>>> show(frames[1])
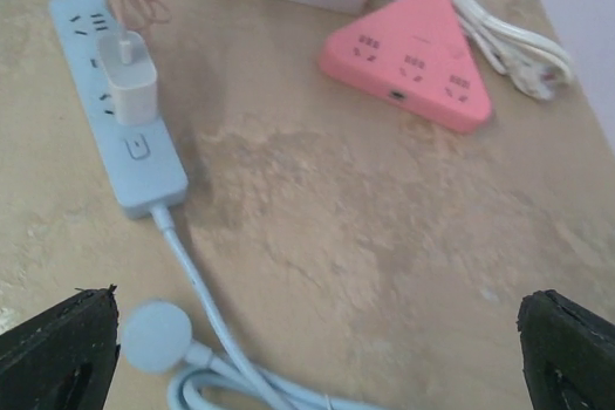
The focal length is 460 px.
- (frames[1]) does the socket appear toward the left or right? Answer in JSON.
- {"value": "right"}
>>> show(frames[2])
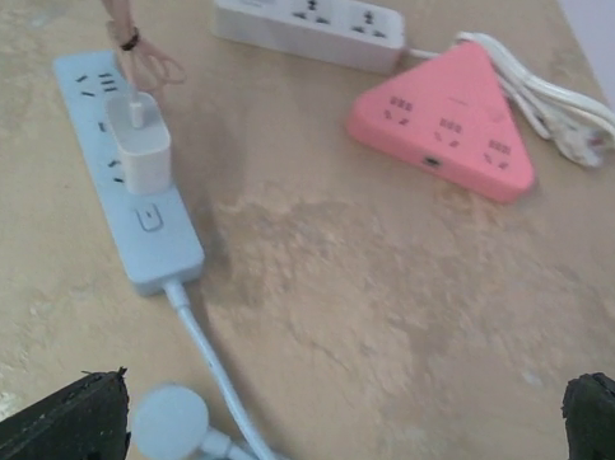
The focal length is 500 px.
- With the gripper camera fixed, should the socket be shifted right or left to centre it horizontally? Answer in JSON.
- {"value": "left"}
